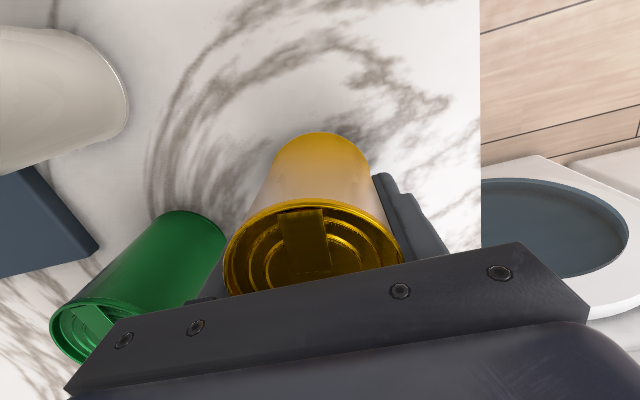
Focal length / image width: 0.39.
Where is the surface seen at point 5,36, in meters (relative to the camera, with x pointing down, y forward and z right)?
(-0.067, 0.109, -0.129)

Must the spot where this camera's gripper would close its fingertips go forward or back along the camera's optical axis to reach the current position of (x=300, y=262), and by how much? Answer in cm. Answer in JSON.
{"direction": "back", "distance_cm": 6.8}

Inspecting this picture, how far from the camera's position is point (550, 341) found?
42mm

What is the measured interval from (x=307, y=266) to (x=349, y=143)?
0.275 feet

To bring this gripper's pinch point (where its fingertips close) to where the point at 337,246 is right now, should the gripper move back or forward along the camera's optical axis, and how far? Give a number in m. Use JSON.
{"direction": "back", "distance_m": 0.069}

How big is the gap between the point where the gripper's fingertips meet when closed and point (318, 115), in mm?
54

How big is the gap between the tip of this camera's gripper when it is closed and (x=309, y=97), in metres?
0.063

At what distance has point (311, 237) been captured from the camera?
0.272 ft

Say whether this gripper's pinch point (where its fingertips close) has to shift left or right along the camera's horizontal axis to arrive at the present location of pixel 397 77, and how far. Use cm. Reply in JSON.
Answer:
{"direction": "right", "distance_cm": 4.3}

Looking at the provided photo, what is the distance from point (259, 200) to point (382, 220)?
43mm

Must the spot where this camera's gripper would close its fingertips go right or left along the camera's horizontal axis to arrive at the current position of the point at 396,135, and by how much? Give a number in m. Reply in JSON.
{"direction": "right", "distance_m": 0.046}

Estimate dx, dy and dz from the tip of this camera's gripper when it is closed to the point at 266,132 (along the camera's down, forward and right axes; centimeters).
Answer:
(-4.4, 1.2, -3.6)

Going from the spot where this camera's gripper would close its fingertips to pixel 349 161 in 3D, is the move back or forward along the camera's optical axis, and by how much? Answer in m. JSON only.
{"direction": "back", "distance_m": 0.038}

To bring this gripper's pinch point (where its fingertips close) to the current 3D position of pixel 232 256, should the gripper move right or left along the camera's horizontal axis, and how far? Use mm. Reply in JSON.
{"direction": "left", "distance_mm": 31}

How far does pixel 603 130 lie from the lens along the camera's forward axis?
102.0 cm

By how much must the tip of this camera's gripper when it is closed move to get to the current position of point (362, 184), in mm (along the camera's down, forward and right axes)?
(-8, -54, 14)

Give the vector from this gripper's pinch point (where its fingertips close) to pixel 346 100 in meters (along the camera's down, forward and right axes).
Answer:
(-0.061, 0.002, 0.014)

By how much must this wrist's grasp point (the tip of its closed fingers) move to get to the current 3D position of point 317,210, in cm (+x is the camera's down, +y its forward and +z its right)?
(0.1, -7.8, -0.3)

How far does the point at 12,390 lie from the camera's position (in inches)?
12.50

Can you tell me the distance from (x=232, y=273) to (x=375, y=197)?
0.059 meters
